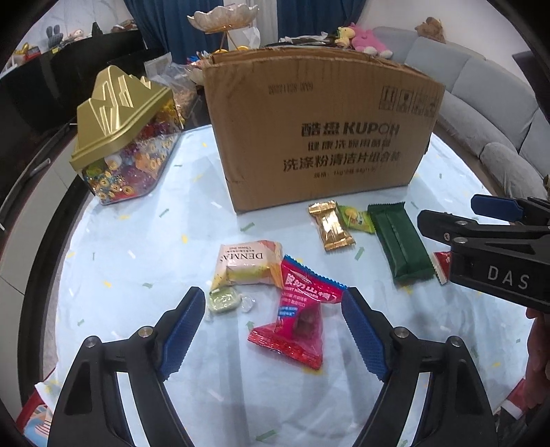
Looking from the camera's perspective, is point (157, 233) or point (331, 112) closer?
point (331, 112)

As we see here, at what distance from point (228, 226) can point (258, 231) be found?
0.106 ft

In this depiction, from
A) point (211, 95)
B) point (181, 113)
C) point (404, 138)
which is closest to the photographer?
point (211, 95)

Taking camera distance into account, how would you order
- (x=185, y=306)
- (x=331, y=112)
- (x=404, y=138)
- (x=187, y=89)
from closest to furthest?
(x=185, y=306), (x=331, y=112), (x=404, y=138), (x=187, y=89)

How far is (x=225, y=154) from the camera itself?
6.27 inches

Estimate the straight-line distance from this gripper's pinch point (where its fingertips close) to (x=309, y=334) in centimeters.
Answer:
4.4

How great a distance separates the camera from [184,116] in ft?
1.38

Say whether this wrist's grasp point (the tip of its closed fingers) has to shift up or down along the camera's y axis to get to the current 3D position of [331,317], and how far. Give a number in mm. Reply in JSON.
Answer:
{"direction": "down", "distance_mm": 32}

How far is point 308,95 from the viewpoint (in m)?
0.13

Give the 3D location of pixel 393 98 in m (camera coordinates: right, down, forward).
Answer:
(0.105, -0.117, 0.133)

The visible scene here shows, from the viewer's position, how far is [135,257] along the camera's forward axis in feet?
0.65

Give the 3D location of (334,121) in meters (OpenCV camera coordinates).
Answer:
(0.050, -0.091, 0.150)

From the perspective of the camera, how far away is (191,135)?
346mm

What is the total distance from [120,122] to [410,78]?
1.020 feet

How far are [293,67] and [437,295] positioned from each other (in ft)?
0.76

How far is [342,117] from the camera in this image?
0.485ft

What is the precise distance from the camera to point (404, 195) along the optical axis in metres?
0.23

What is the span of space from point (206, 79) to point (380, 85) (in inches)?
5.25

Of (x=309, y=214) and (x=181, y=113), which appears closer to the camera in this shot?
(x=309, y=214)

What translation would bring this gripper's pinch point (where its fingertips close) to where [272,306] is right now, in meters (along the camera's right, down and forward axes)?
(0.000, 0.024, 0.034)

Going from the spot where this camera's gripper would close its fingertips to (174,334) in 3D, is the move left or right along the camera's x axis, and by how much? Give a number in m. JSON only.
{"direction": "left", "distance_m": 0.040}

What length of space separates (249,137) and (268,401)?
20.0 cm

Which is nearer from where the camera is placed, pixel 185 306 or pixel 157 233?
pixel 185 306

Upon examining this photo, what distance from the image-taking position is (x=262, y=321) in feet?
0.52

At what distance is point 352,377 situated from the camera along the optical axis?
0.410 ft

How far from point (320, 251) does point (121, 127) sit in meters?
0.27

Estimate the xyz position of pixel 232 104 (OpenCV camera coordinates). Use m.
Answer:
(-0.027, -0.090, 0.125)
